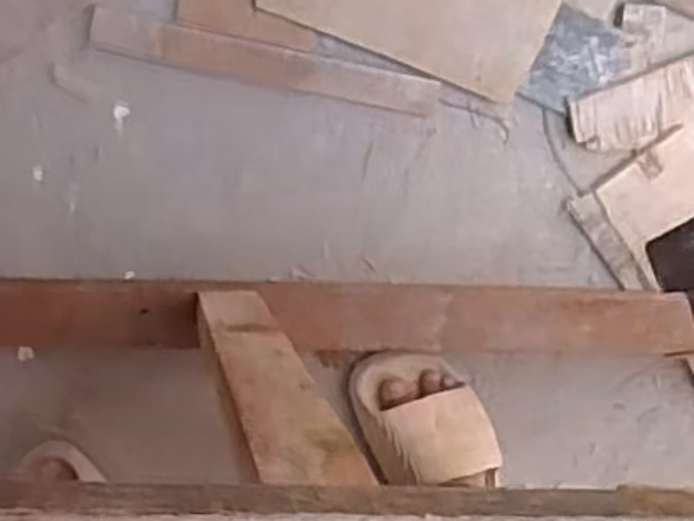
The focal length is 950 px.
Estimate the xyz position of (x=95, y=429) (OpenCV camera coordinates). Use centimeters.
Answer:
(-26.6, 17.9, 98.8)

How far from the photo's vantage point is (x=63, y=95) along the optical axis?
93.6cm

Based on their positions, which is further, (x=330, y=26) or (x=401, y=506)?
(x=330, y=26)

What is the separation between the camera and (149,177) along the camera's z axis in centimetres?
96.9

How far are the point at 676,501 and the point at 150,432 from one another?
639mm

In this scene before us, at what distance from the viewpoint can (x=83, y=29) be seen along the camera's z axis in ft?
3.03

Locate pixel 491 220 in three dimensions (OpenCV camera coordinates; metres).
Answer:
(0.156, -0.044, 1.076)

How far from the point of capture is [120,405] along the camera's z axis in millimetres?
975

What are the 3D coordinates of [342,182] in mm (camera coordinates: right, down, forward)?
(-5, -82, 1022)

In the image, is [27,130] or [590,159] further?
[590,159]

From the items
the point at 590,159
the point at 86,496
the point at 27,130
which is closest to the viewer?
the point at 86,496

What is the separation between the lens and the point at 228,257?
991 millimetres

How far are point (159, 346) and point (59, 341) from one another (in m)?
0.10

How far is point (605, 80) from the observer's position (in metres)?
1.04

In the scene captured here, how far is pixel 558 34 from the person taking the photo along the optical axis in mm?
1020

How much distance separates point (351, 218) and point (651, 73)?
1.137ft

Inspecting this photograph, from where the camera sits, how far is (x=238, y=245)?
99.2cm

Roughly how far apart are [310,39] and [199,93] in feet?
0.42

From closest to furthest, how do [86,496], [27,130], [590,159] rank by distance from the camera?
1. [86,496]
2. [27,130]
3. [590,159]

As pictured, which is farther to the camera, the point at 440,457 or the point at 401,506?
the point at 440,457

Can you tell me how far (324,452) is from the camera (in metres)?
0.48

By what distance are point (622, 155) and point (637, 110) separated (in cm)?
5.0

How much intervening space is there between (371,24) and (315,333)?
0.32 meters
